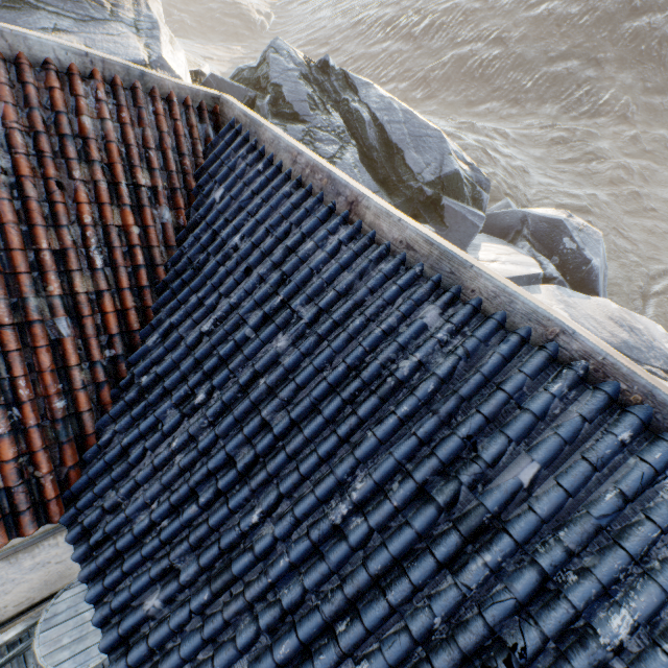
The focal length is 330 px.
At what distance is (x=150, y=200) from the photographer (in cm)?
370

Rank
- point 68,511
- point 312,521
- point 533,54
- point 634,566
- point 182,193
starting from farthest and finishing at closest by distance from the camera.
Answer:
1. point 533,54
2. point 182,193
3. point 68,511
4. point 312,521
5. point 634,566

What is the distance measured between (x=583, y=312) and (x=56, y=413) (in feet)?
64.2

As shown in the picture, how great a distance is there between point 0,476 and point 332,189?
3776 millimetres

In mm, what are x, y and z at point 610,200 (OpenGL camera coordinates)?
(35826, 17270, -43344)

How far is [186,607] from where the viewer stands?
93.7 inches

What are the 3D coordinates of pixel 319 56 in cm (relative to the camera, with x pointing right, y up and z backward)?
(-326, 6409, -7725)

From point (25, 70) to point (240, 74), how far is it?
21.1 m

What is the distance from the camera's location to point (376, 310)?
8.77ft

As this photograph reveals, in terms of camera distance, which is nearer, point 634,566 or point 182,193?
point 634,566

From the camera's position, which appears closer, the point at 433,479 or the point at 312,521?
the point at 433,479

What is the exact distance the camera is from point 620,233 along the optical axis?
3834cm

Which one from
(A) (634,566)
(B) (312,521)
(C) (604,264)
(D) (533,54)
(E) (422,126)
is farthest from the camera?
(D) (533,54)

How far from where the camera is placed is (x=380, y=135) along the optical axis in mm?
17094

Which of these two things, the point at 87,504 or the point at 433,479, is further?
the point at 87,504

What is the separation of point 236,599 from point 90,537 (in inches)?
59.6

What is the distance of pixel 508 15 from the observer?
69438 millimetres

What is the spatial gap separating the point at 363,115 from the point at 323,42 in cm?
8590

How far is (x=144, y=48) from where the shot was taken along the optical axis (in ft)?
43.2

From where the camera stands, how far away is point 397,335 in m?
2.58

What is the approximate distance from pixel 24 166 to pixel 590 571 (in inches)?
200

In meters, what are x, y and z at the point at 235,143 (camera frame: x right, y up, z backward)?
(-1.17, 2.26, -3.96)

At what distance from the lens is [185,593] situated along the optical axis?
246 centimetres
